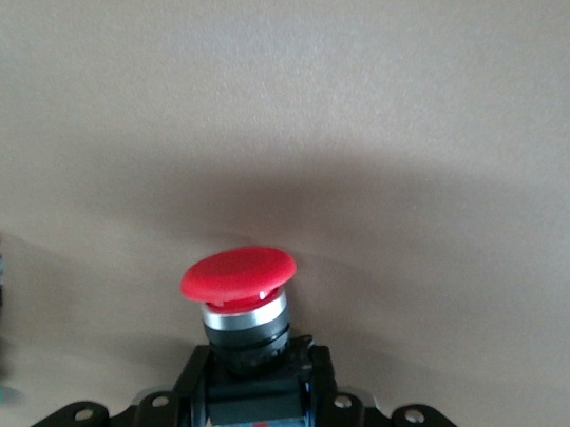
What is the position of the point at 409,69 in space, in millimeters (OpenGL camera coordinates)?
(43, 50, -142)

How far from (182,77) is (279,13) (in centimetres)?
4.1

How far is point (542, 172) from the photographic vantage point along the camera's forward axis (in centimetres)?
14.4

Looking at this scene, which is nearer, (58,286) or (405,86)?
(405,86)

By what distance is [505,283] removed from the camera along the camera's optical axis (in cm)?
15.3

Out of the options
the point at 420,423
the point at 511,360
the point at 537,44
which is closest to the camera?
the point at 420,423

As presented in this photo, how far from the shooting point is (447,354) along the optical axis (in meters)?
0.160

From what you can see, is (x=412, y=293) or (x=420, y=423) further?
(x=412, y=293)

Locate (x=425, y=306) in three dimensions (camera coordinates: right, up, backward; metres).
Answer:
(0.055, -0.036, -0.157)

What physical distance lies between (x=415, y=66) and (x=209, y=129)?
0.251ft

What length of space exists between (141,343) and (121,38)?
0.394 ft

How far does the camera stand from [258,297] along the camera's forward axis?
0.454 feet

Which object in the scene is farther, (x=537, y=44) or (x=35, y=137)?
(x=35, y=137)

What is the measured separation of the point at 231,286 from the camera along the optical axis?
0.133 meters

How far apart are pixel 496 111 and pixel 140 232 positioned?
0.458ft

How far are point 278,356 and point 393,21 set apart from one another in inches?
4.80

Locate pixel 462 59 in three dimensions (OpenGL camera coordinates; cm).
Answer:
(6.1, 5.3, -14.0)

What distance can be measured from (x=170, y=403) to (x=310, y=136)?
0.323ft

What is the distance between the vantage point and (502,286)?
0.153m

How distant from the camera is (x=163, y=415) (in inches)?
4.33

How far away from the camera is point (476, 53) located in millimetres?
139

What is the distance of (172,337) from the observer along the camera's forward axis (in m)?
0.169

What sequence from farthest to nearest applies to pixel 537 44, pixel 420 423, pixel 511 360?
pixel 511 360
pixel 537 44
pixel 420 423
